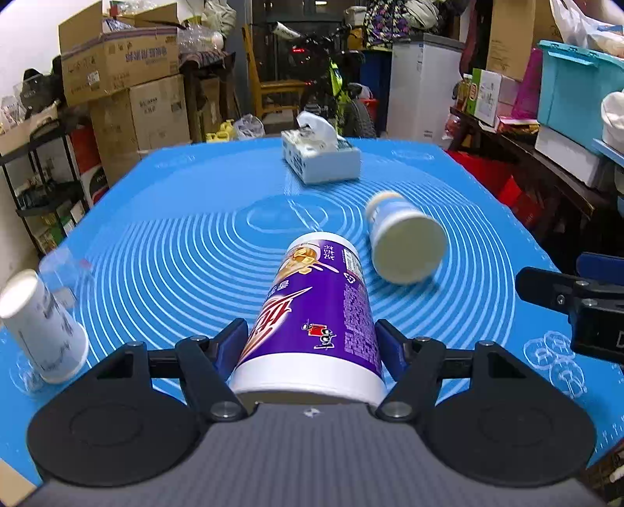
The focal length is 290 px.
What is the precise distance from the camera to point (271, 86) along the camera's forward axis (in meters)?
1.862

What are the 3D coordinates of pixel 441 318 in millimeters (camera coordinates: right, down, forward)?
(108, 54, 225)

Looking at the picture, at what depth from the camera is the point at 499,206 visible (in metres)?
0.384

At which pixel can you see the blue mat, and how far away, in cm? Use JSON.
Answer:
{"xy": [175, 234], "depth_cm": 32.0}

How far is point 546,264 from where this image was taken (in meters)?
0.277

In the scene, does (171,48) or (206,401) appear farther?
(171,48)

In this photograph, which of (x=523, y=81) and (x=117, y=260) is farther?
(x=523, y=81)

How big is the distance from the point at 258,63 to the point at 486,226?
268.4 centimetres

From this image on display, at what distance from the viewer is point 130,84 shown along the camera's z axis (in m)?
0.734

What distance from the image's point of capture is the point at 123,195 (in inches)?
16.29

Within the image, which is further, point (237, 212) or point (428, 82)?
point (428, 82)

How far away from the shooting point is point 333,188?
0.407 metres

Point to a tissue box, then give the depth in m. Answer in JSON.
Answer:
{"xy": [319, 158], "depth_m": 0.390}

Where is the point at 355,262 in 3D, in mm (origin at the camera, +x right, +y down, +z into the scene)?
(26, 4, 173)

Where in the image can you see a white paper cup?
[43, 323]

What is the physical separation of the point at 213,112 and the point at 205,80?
0.228 m

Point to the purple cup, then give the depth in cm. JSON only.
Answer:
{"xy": [316, 308], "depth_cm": 12.2}

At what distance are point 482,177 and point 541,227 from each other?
42.4cm

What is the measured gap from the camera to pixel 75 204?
2.876 feet

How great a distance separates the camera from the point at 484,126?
0.825m

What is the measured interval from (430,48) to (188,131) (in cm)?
125.1
